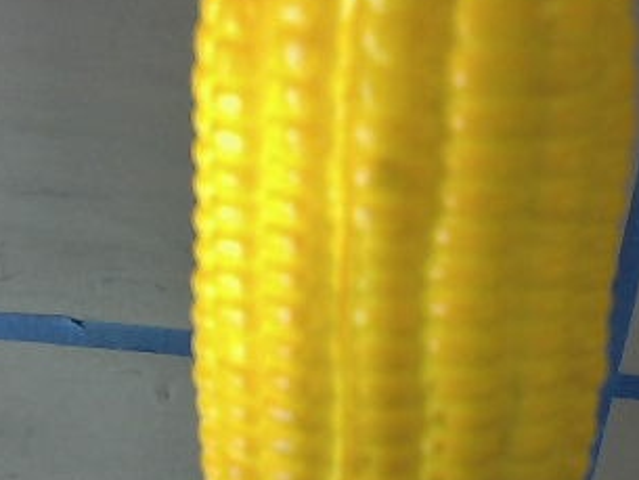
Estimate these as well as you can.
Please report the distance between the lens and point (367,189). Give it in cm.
9.4
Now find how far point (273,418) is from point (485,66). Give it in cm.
4.4
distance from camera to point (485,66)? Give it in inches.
3.6
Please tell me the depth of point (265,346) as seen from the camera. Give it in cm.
10.4
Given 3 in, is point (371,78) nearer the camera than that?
No.
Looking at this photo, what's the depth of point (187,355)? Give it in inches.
13.3
